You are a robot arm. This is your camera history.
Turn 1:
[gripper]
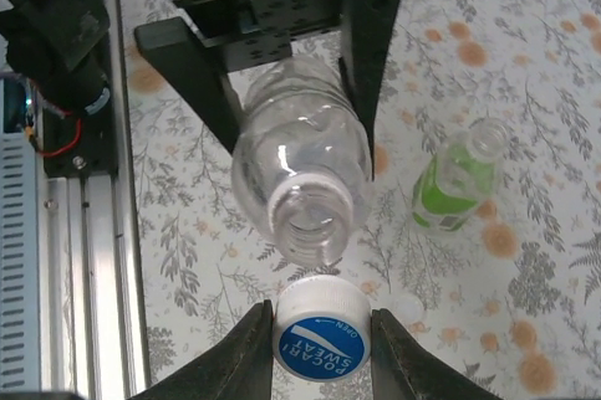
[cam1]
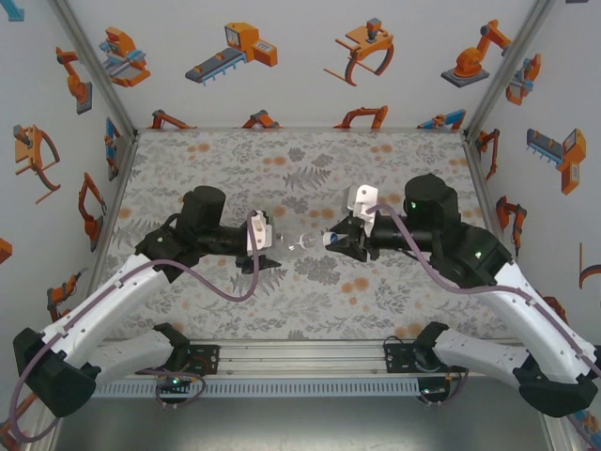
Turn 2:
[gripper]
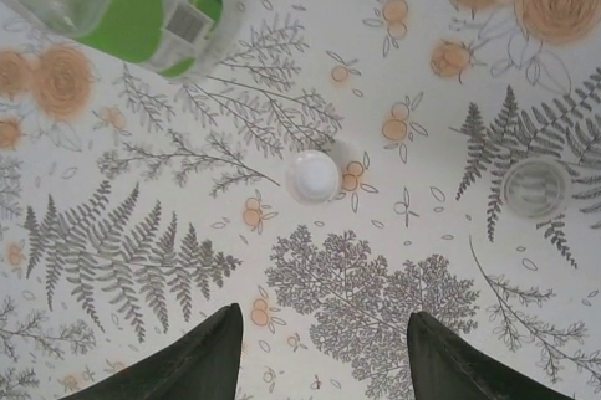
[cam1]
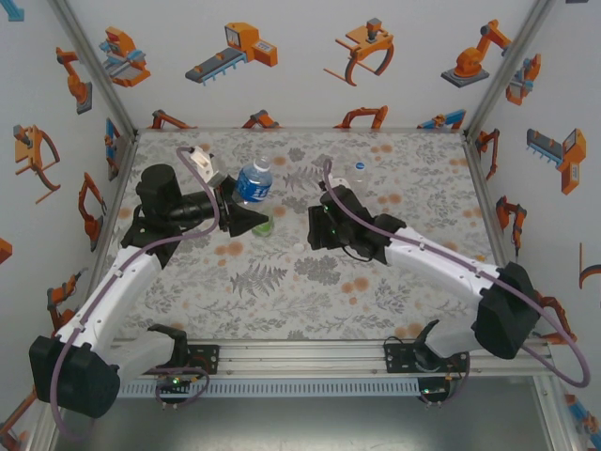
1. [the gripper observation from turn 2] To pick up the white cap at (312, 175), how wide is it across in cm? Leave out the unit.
3.0
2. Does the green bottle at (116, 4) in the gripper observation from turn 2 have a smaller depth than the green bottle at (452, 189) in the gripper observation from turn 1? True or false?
True
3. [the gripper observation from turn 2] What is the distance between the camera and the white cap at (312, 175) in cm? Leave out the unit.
26.7
